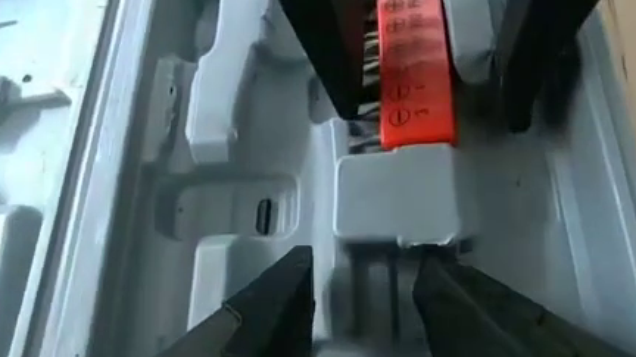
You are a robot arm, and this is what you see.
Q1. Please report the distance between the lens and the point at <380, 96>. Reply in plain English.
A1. 10.9 cm from the camera.

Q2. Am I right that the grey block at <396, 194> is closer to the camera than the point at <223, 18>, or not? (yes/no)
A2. Yes

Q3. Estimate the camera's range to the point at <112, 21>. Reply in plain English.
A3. 12.4 cm or so.

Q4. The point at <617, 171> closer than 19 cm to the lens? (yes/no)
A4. Yes

